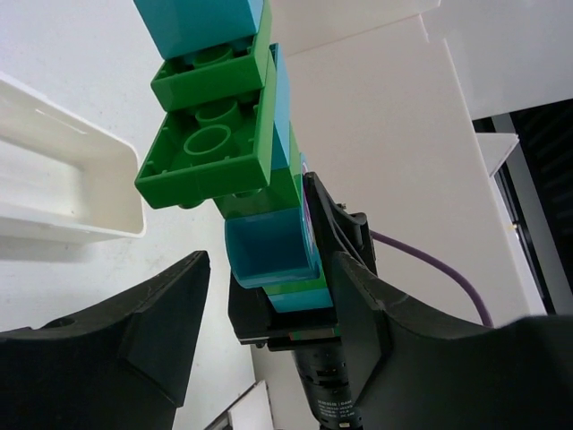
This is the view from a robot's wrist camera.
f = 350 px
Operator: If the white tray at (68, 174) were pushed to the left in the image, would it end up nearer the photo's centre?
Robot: No
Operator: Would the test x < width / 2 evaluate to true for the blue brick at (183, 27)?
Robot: Yes
